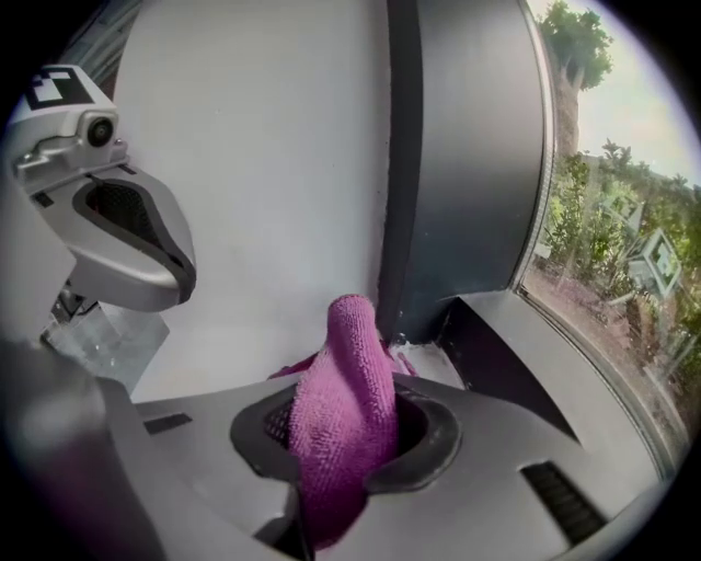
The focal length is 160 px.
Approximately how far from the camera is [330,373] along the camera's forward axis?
0.253 feet

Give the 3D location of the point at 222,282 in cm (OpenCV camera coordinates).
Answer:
(-11.2, -0.3, 12.5)

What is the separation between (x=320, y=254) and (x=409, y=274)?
0.069m

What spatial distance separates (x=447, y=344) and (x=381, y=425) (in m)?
0.095

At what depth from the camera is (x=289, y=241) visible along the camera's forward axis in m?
0.119

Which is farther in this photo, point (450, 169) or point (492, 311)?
point (492, 311)

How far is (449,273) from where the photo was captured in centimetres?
9.8

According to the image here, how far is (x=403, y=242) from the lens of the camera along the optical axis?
0.092 metres

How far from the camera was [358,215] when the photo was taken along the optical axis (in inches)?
4.51

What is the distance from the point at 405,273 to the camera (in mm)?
94

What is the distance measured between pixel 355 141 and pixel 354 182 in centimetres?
2.7

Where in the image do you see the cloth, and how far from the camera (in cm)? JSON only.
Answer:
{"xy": [344, 412], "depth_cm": 5.7}

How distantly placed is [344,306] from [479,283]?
102 millimetres

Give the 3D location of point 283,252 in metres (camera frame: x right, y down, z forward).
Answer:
(-0.052, -0.026, 0.122)

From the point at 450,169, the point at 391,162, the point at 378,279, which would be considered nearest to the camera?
the point at 450,169

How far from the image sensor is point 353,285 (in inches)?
5.69

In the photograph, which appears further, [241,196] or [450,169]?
[241,196]

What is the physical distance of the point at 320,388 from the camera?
0.218 ft
